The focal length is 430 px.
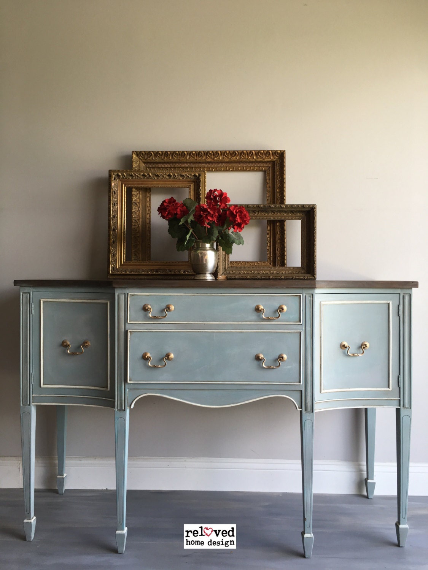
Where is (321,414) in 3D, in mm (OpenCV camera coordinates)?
(573, 692, 2307)

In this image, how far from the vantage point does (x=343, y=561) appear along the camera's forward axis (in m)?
1.73

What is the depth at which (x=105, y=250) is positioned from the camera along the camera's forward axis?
2.34m

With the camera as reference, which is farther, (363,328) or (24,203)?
(24,203)

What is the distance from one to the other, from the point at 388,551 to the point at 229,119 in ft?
7.10

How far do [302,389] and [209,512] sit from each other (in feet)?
2.76

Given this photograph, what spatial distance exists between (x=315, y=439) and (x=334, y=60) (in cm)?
202

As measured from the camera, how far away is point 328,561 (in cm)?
172

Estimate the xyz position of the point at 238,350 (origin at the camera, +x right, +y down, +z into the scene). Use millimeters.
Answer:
(98, 263, 1740)

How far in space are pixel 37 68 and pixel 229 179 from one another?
1213 millimetres

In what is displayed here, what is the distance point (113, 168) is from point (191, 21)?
889 mm

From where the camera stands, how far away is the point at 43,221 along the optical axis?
7.72ft

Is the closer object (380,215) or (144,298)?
(144,298)

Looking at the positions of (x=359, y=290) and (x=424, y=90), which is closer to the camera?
(x=359, y=290)

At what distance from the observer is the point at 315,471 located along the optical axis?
2.30 metres

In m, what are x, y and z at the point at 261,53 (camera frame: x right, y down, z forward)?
(0.26, -1.24, 2.30)

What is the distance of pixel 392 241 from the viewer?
2295 mm

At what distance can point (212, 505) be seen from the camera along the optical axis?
7.01 ft

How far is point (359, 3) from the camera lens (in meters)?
2.28

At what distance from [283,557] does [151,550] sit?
542mm

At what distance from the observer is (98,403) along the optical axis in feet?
5.98
